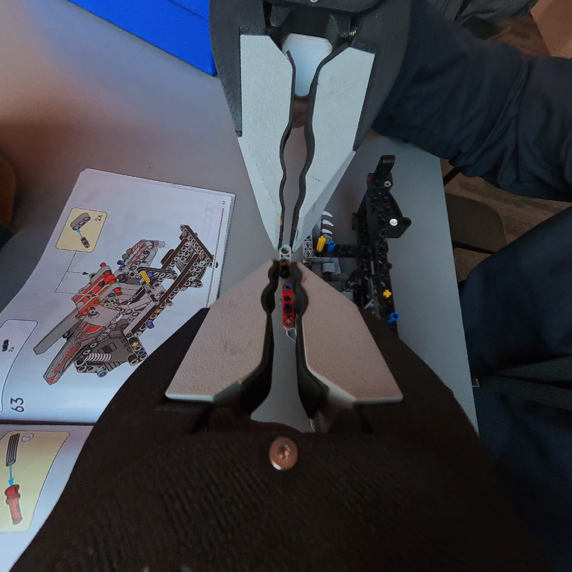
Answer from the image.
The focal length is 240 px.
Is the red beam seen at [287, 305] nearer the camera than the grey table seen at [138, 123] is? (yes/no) Yes
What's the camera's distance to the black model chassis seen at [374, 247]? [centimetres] 17.1
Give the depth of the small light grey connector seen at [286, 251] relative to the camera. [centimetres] 14.9
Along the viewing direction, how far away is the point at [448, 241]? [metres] 0.264
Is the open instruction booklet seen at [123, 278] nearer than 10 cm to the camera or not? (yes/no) No
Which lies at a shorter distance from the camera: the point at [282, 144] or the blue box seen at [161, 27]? point at [282, 144]
